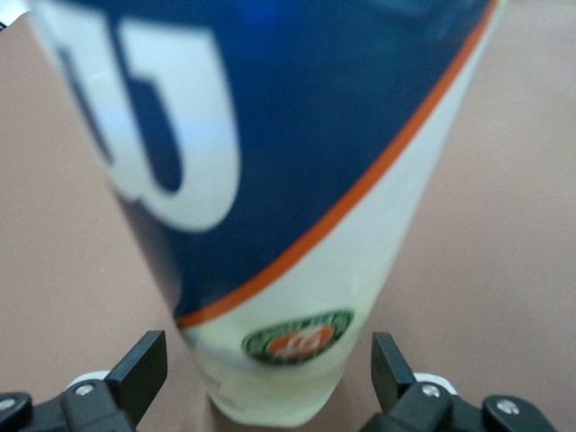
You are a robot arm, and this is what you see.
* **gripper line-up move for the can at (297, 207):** Right: 0 in and up: 3 in
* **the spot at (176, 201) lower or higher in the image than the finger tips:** Higher
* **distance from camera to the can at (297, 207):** 3 in
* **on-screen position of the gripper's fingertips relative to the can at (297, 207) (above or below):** Below
